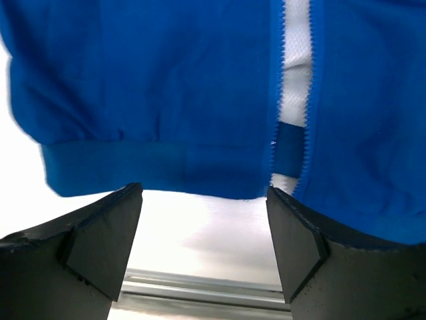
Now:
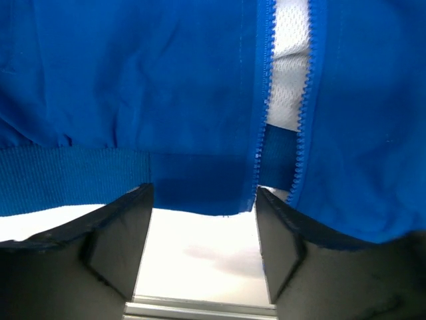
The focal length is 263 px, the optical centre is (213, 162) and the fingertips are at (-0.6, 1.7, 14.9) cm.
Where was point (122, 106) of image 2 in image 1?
[164, 106]
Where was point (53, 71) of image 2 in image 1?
[112, 79]
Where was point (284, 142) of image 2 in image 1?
[294, 136]
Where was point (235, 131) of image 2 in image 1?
[254, 127]
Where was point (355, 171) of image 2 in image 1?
[353, 159]
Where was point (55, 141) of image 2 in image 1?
[109, 135]
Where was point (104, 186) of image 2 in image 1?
[147, 173]
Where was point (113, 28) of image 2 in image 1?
[160, 45]
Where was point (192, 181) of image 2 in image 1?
[218, 168]
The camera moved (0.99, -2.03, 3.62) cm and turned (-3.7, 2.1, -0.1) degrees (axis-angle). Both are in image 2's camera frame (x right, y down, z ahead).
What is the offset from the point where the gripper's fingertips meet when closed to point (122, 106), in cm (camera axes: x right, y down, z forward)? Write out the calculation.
Match in image 1: (164, 106)
Lens distortion: small
Corrected for the turn = (164, 106) rotated by (3.7, -2.1, 0.1) degrees = (153, 87)
Parallax in x = 153 - 122 = 31 px
Pixels from centre = 153 - 213 = -60 px
Depth = (focal length * move right - pixels from centre * move ahead) / parallax = (263 * 0.99 - (-60) * 3.62) / 31 = (260.37 - (-217.2)) / 31 = 477.57 / 31 = 15.4 cm
Right of the camera = (x - centre x) * depth / focal length = (122 - 213) * 15.4 / 263 = -5.3 cm
Down from the camera = (y - centre y) * depth / focal length = (106 - 162) * 15.4 / 263 = -3.3 cm
From the fingertips = (right, down, depth) - fingertips = (-5.3, -3.3, 15.4) - (-0.6, 1.7, 14.9) = (-4.7, -5.0, 0.5) cm
Between the fingers? no
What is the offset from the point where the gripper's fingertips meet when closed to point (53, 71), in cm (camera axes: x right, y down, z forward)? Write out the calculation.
Match in image 1: (112, 79)
Lens distortion: small
Corrected for the turn = (112, 79) rotated by (3.7, -2.1, 0.1) degrees = (98, 58)
Parallax in x = 98 - 53 = 45 px
Pixels from centre = 98 - 213 = -115 px
Depth = (focal length * move right - pixels from centre * move ahead) / parallax = (263 * 0.99 - (-115) * 3.62) / 45 = (260.37 - (-416.3)) / 45 = 676.67 / 45 = 15.0 cm
Right of the camera = (x - centre x) * depth / focal length = (53 - 213) * 15.0 / 263 = -9.1 cm
Down from the camera = (y - centre y) * depth / focal length = (71 - 162) * 15.0 / 263 = -5.2 cm
From the fingertips = (right, down, depth) - fingertips = (-9.1, -5.2, 15.0) - (-0.6, 1.7, 14.9) = (-8.5, -6.9, 0.1) cm
Between the fingers? no
